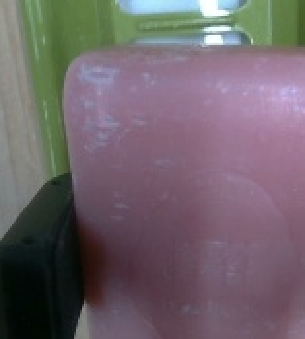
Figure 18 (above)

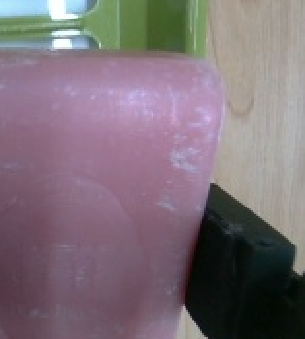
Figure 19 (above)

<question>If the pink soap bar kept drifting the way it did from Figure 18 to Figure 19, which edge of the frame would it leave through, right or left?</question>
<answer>left</answer>
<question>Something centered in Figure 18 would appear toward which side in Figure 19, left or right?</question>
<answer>left</answer>
